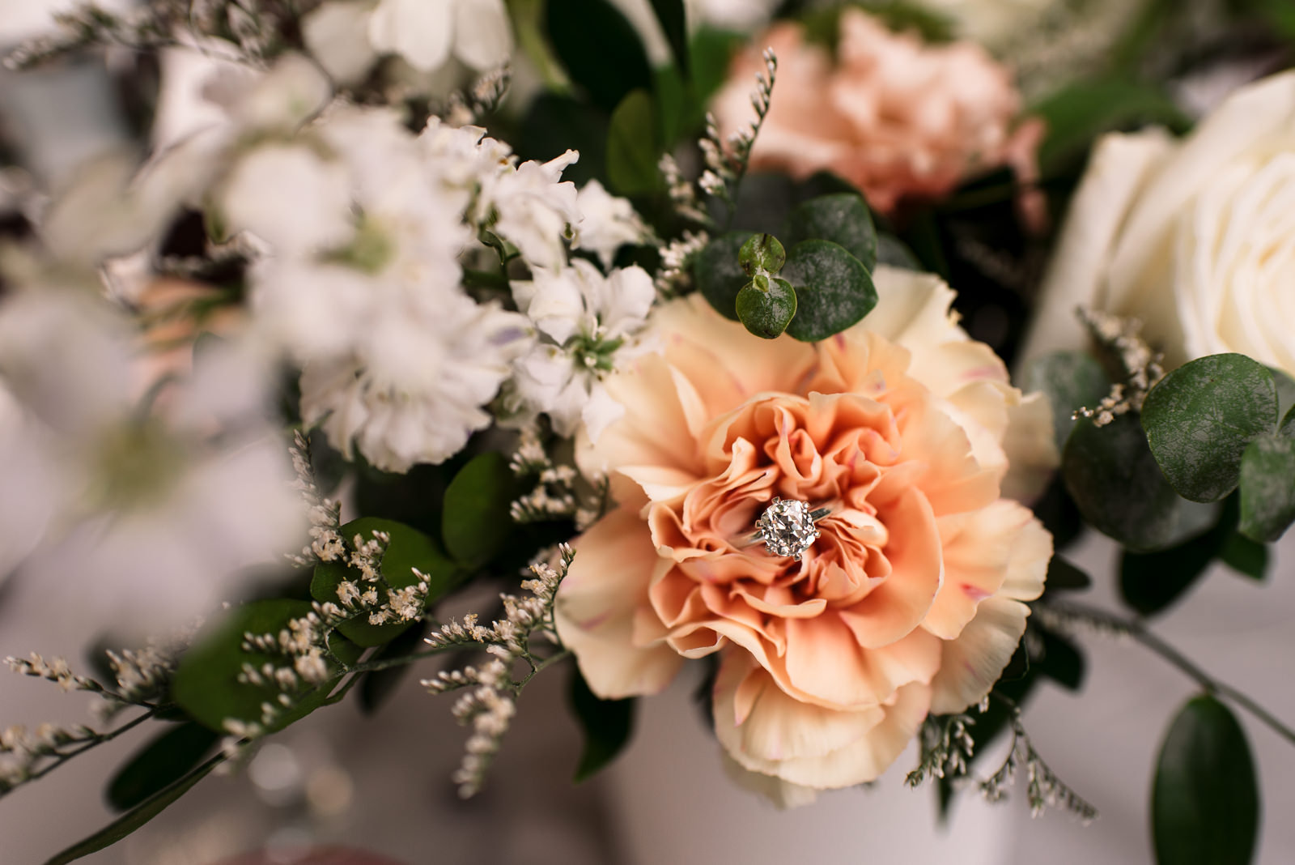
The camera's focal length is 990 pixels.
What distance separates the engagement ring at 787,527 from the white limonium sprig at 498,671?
Approximately 4.3 cm.
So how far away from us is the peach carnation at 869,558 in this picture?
Approximately 14.3 cm.
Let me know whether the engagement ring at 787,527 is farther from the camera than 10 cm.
Yep.
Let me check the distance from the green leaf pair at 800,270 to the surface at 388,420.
Approximately 6.1 cm.
